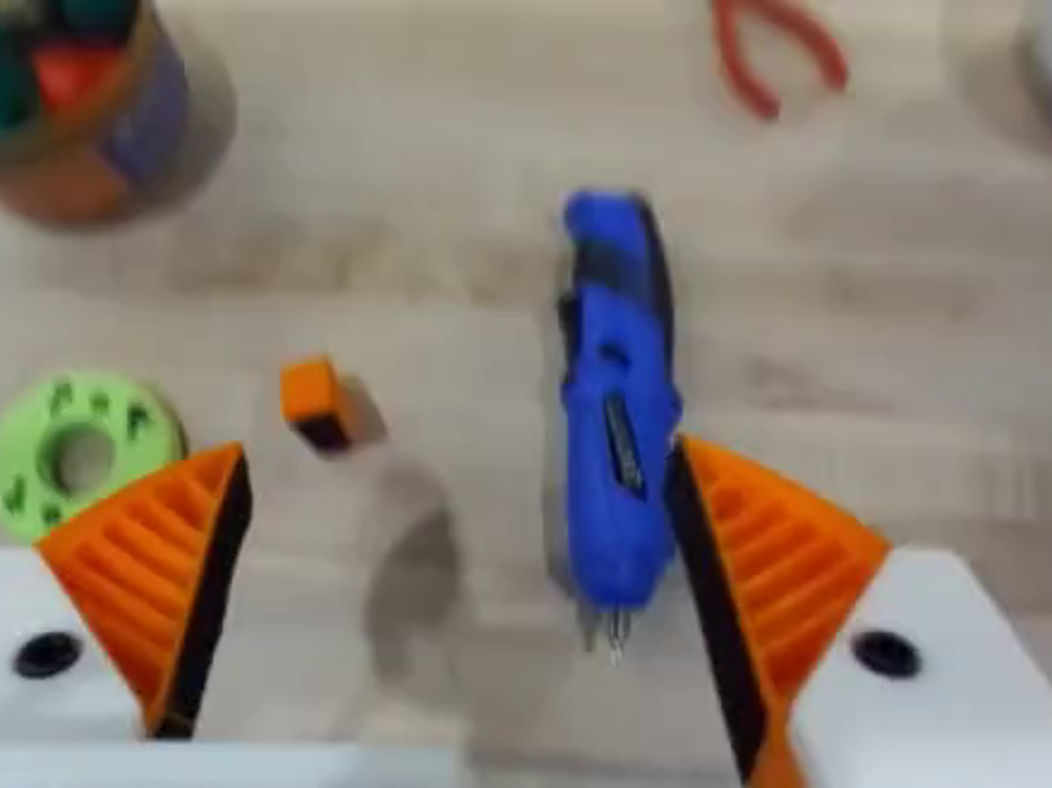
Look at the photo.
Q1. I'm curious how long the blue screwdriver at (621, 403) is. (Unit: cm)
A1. 21.0 cm

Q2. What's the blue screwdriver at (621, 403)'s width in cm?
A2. 4.9 cm

